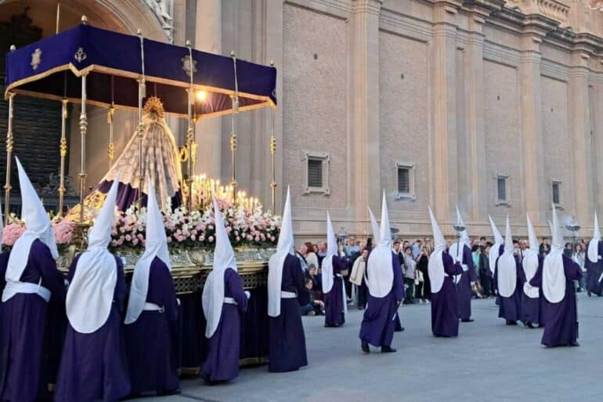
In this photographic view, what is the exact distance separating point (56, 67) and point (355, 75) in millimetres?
13859

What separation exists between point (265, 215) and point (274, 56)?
32.6 feet

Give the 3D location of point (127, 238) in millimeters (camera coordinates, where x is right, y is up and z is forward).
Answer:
(-2122, -458, 8703)

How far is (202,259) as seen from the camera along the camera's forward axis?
9438mm

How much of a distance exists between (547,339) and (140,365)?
685 cm

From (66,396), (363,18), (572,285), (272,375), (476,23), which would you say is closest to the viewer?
(66,396)

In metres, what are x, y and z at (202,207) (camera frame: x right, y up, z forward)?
(-1.46, -0.09, 10.51)

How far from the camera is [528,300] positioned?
47.5 feet

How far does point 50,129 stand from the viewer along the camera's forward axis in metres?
17.3

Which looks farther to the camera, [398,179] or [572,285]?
[398,179]

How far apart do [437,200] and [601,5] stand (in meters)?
16.4

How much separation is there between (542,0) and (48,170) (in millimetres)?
22875

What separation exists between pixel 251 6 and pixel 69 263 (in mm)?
12745

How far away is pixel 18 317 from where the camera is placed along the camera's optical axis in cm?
747

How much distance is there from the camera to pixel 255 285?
1002 centimetres

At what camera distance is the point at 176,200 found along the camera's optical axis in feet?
35.6

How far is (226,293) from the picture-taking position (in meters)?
8.86

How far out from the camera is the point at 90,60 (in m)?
9.23

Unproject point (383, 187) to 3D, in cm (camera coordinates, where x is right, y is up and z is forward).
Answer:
(262, 43, 2288)

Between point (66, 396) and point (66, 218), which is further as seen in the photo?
point (66, 218)

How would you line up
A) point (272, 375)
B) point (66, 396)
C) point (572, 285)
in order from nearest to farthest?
1. point (66, 396)
2. point (272, 375)
3. point (572, 285)

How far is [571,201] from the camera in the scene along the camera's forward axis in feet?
102

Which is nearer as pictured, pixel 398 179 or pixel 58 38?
pixel 58 38
